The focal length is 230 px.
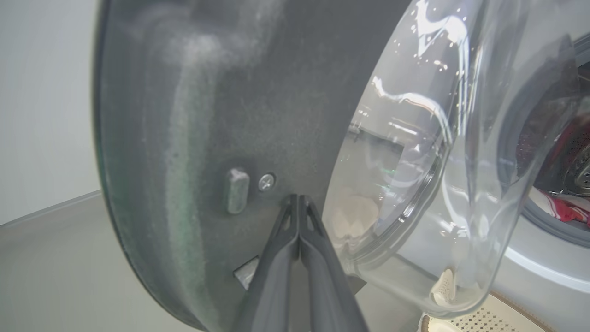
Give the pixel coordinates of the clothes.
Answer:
(559, 210)

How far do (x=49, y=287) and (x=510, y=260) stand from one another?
0.974 m

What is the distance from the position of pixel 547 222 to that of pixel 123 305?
83.7 centimetres

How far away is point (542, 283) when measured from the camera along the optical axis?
38.4cm

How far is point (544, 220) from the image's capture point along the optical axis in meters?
0.362

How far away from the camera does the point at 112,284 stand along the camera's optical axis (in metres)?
0.510

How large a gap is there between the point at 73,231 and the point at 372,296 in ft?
2.697

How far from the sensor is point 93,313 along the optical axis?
1.492 ft

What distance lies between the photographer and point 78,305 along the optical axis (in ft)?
1.520

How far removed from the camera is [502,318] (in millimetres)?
435

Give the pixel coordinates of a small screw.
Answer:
(266, 182)

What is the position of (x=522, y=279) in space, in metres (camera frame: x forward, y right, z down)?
(0.400, 0.427, 0.190)

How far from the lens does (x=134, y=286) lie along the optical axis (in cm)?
51.2

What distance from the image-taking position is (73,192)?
23.33 inches

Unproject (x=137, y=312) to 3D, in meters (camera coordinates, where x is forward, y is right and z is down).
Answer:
(0.466, -0.338, 0.286)

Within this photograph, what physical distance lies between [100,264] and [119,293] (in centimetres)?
10.7
